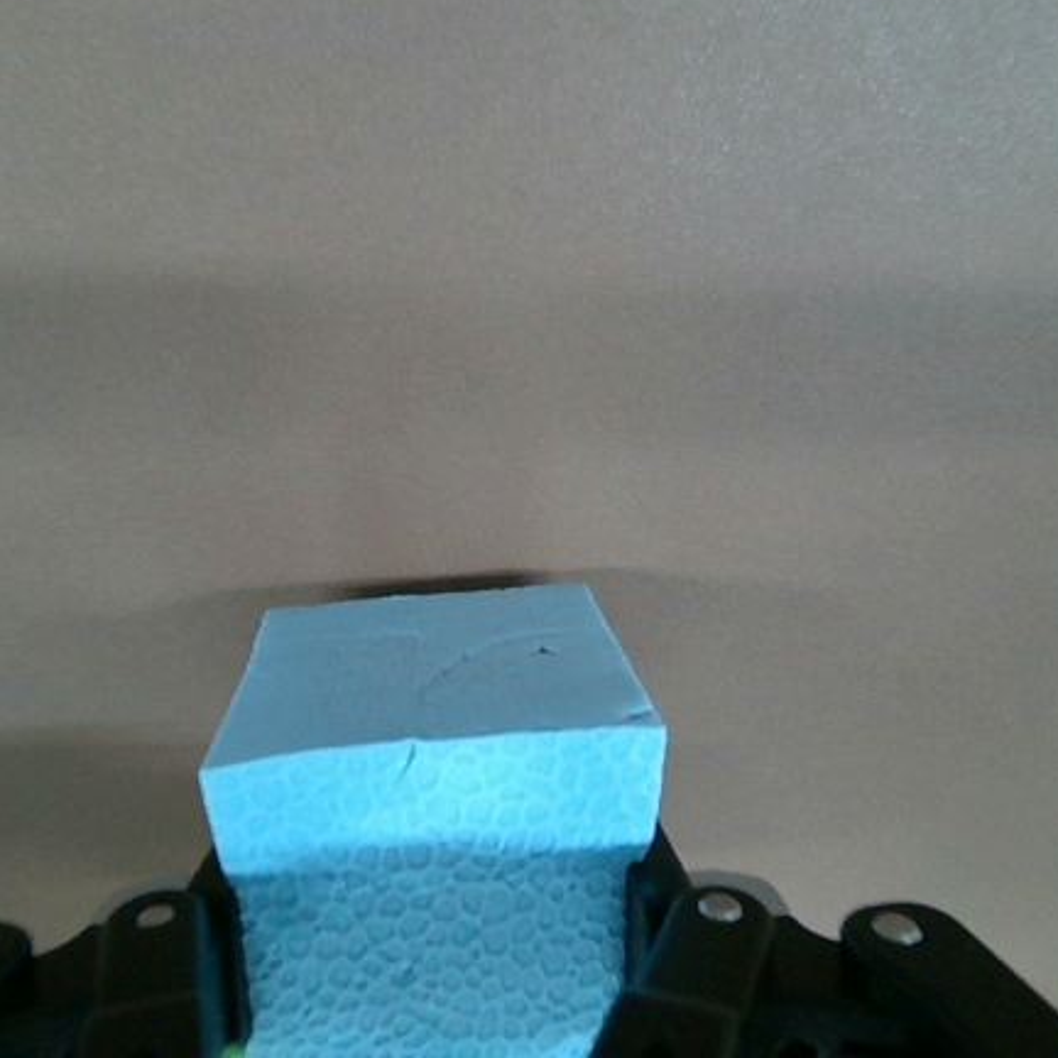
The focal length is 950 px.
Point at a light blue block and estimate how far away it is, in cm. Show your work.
Location: (432, 777)
Endpoints: (211, 821), (655, 821)
Size in pixels = 655 − 211 = 444 px
True size ≈ 5.7 cm
Depth = focal length × true size / size in pixels = 950 × 5.7 / 444 = 12.2 cm
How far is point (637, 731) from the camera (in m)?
0.120
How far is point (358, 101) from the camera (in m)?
0.168
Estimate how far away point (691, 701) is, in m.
0.206
